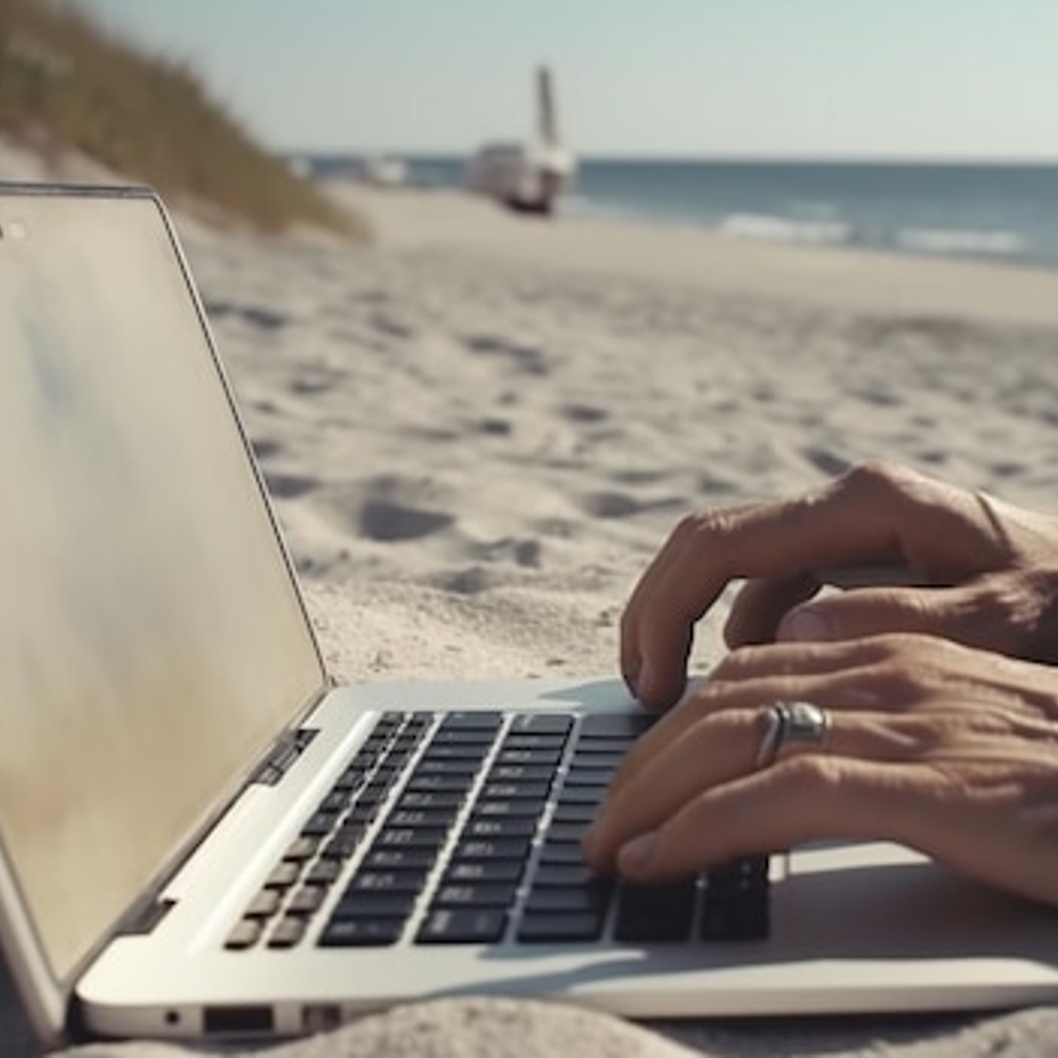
Quick one: depth of the laptop keyboard? Reply in plain English.
Answer: The distance from the camera to the laptop keyboard is 715 mm.
